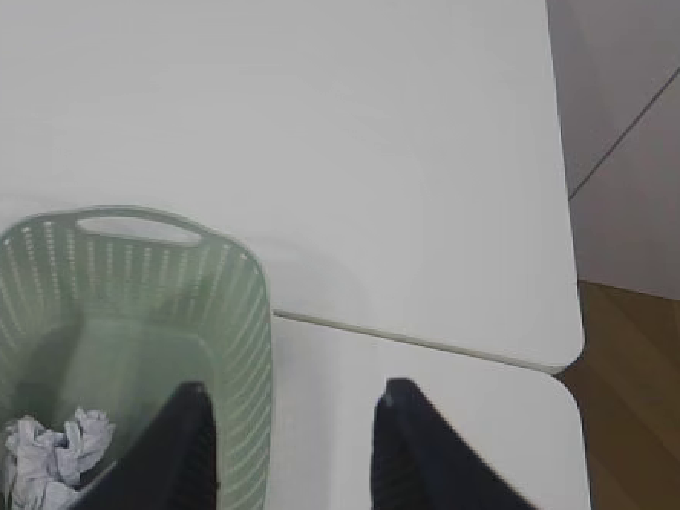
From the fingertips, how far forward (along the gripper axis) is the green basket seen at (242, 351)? ~27.5cm
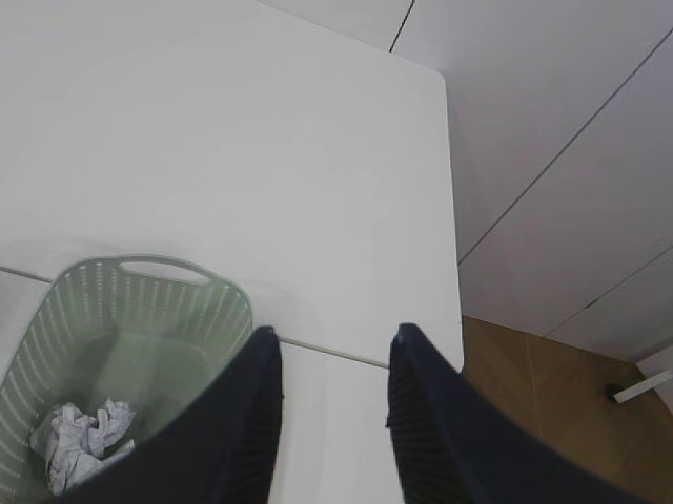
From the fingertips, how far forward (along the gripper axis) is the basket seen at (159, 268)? ~26.9cm
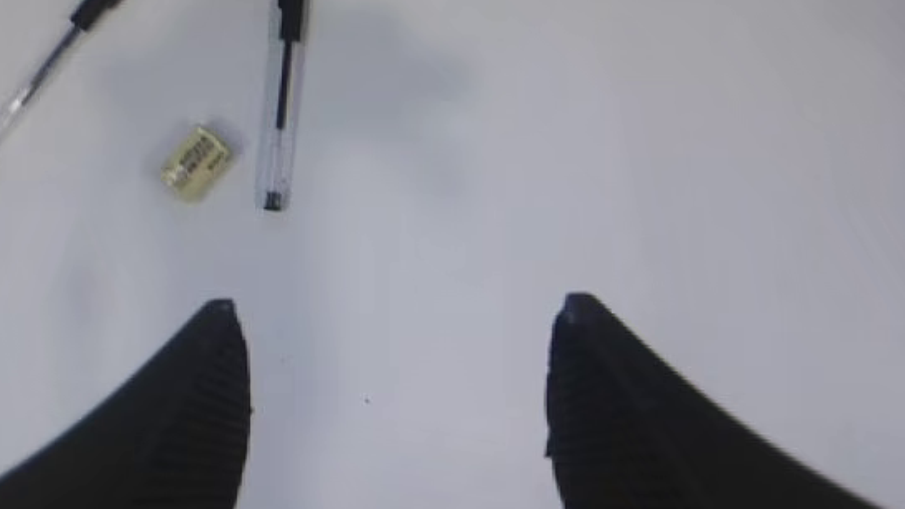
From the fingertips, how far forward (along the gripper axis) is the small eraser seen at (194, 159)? ~25.1cm
